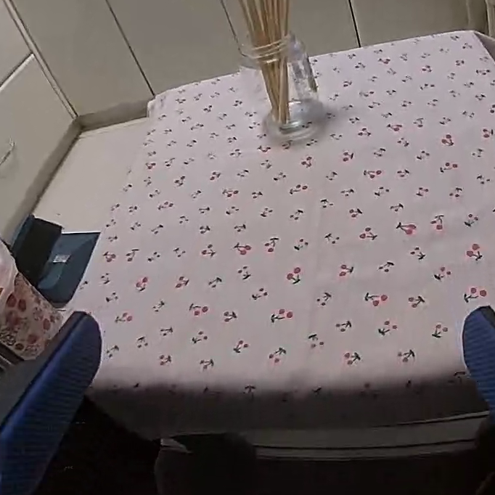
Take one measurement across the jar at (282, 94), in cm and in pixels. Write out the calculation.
Actual size ≈ 12.2 cm
Opposite edges: (268, 43), (295, 139)
Size in pixels = √((295 − 268)² + (139 − 43)²) = 100 px
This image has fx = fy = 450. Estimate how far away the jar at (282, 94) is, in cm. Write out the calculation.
Distance from the camera = focal length × actual size ÷ size in pixels = 450 × 12.2 ÷ 100 = 54.9 cm
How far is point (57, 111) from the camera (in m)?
1.53
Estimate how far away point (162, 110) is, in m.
0.68
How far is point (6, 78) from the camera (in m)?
1.27
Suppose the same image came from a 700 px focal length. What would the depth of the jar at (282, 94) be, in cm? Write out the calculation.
Distance from the camera = focal length × actual size ÷ size in pixels = 700 × 12.2 ÷ 100 = 85.4 cm
